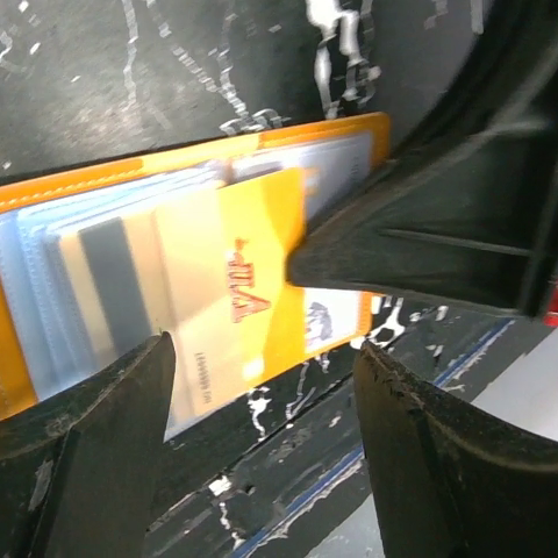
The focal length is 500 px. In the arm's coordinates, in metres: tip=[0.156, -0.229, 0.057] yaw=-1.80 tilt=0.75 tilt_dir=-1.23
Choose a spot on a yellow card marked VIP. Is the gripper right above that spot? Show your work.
Yellow card marked VIP: at (262, 267)
Spot straight below the gripper: (207, 304)
Offset right in the image: about 0.023 m
Offset up in the image: about 0.006 m
Image right, in the arm's axes = (cos(yaw), sin(yaw)) = (cos(-1.80), sin(-1.80)) = (-0.227, -0.974)
Image up, in the arm's axes = (-sin(yaw), cos(yaw)) = (0.974, -0.227)
Move = offset right * image right + offset up * image up = 0.023 * (-0.227, -0.974) + 0.006 * (0.974, -0.227) = (0.001, -0.024) m
Target = tip + move = (0.156, -0.229) + (0.001, -0.024) = (0.157, -0.253) m
Length of the move = sqrt(0.001^2 + (-0.024)^2) = 0.024 m
Lined up (within 0.02 m)? 0.024 >= 0.02, so no
